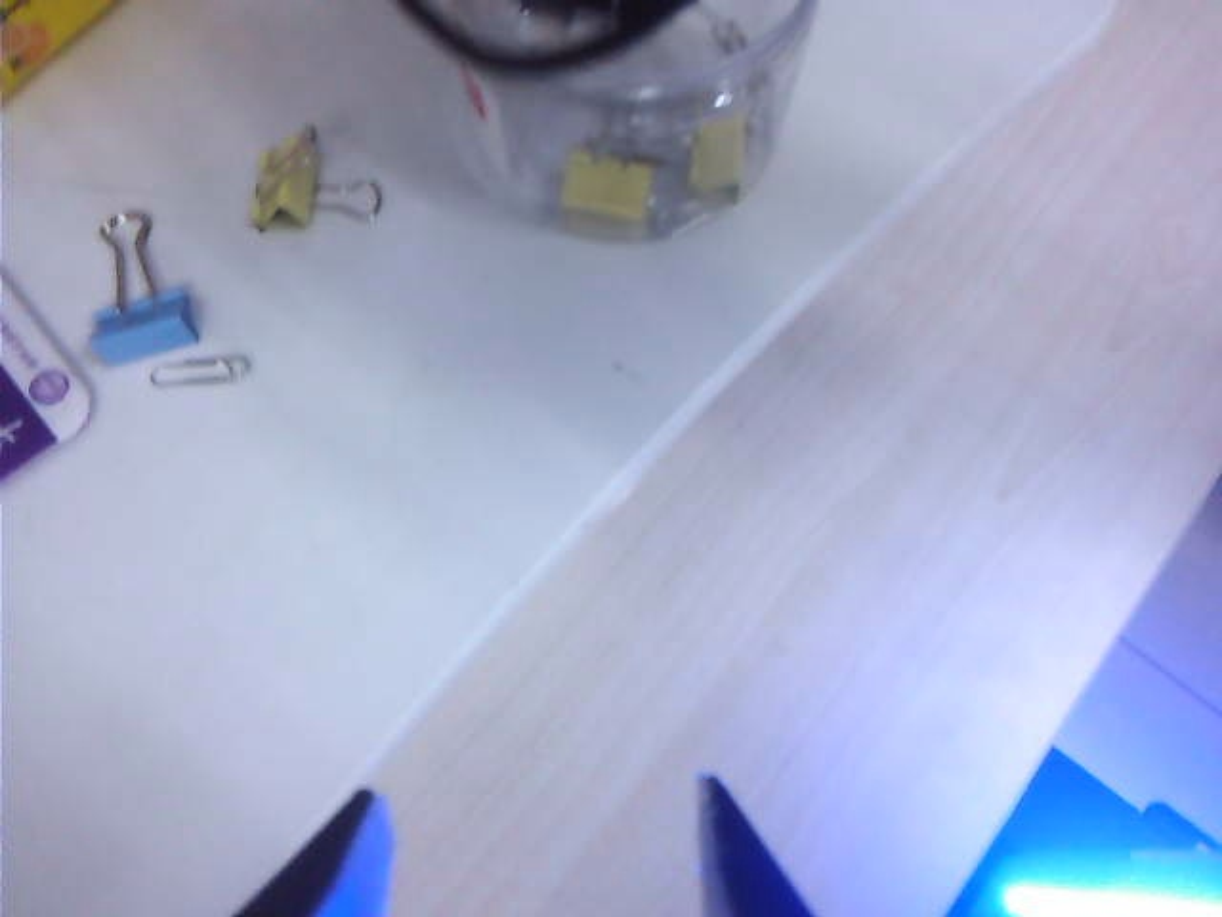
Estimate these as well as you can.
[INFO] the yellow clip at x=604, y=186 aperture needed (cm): 1.8
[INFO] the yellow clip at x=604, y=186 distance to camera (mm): 268
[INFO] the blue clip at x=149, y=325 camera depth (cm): 24.5
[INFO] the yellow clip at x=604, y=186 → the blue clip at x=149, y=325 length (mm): 137
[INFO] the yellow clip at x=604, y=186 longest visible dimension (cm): 2.7
